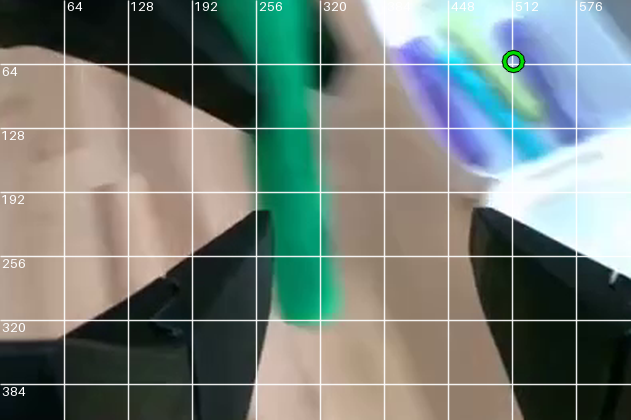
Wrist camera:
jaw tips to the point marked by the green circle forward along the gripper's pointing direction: 32.9 centimeters
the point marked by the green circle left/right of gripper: right
